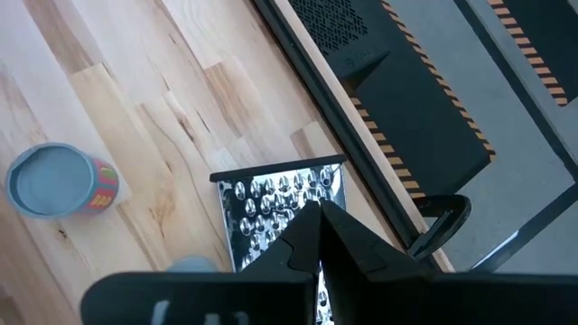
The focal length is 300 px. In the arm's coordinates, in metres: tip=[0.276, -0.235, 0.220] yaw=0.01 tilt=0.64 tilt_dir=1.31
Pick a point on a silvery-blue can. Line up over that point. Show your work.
Silvery-blue can: pixel (60, 181)
Going straight down, the gripper lands at: (269, 229)
Gap right in the picture ≈ -0.183 m
Gap up in the picture ≈ 0.038 m
Picture right, in the arm's axes = (cos(yaw), sin(yaw)) = (cos(0.01), sin(0.01)) = (1.000, 0.010)
Picture up, in the arm's axes = (-sin(yaw), cos(yaw)) = (-0.010, 1.000)
Move = gap right * picture right + gap up * picture up = -0.183 * (1.000, 0.010) + 0.038 * (-0.010, 1.000) = (-0.183, 0.036) m
Target = tip + move = (0.276, -0.235) + (-0.183, 0.036) = (0.093, -0.199) m
Length of the move = sqrt((-0.183)^2 + 0.036^2) = 0.187 m
Lined up before moving (within 0.02 m)? 0.187 >= 0.02, so no
